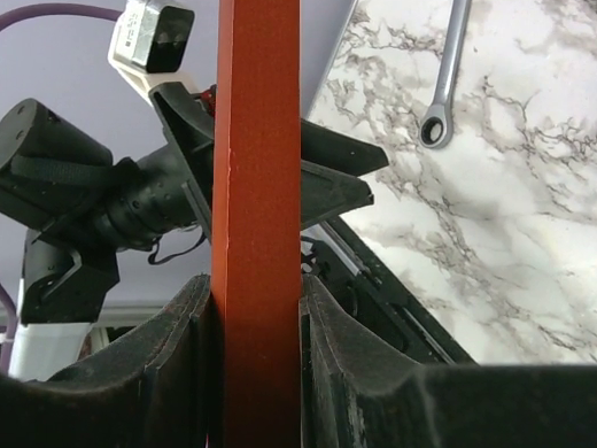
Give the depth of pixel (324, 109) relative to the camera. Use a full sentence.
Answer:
Pixel (324, 109) sits 64.6 cm from the camera.
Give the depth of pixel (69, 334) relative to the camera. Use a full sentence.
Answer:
Pixel (69, 334) sits 35.5 cm from the camera.
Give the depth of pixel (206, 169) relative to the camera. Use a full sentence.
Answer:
Pixel (206, 169) sits 24.0 cm from the camera.
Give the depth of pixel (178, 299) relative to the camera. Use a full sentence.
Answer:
Pixel (178, 299) sits 11.4 cm from the camera.
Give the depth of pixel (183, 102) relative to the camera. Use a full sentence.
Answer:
Pixel (183, 102) sits 23.1 cm from the camera.
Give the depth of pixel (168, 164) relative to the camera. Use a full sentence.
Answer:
Pixel (168, 164) sits 29.0 cm from the camera.
